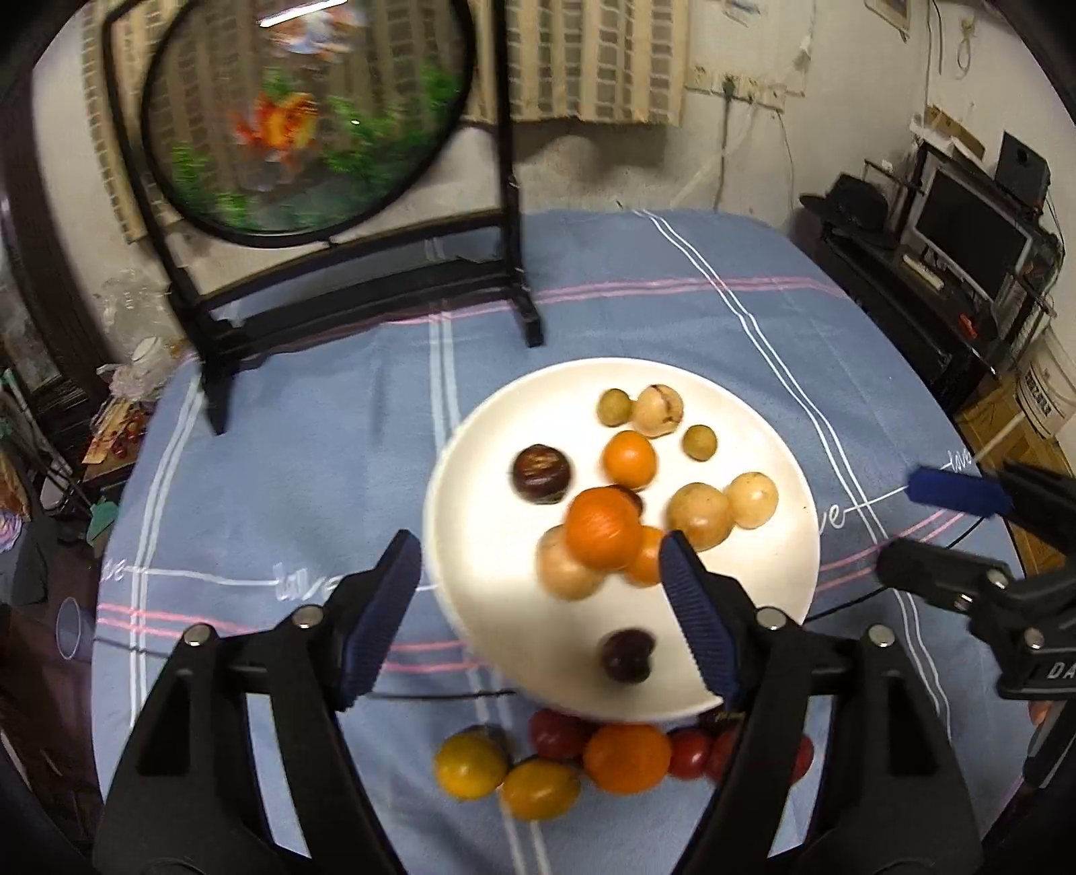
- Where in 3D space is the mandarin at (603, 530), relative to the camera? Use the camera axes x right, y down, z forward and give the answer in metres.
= (0.032, 0.050, 0.192)
